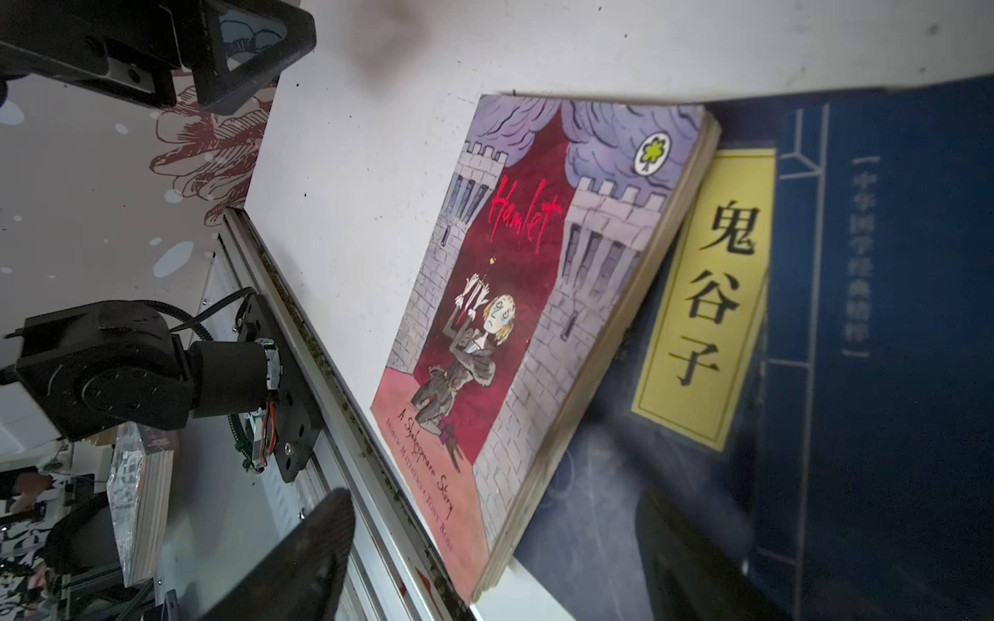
Question: Suppose the navy book @ x=888, y=431 were placed in the red-covered book @ x=539, y=300's spot. Would it appear smaller in the camera image than it does now?
Answer: yes

Question: Looking through the camera, which side of the navy book @ x=888, y=431 does the red-covered book @ x=539, y=300 not sit on, right or left?
Answer: right

Question: Suppose a fan blew on the navy book @ x=888, y=431 from the side that faces away from the centre of the picture. Which way would it get pushed, left or right?
Answer: left

Question: A robot reported the red-covered book @ x=539, y=300 as the more distant object compared with the navy book @ x=888, y=431. Was that report accurate?
Answer: yes

Question: Trimming the image upward from its lower edge, which of the navy book @ x=888, y=431 or the red-covered book @ x=539, y=300 is the first to be trimmed off?
Answer: the navy book

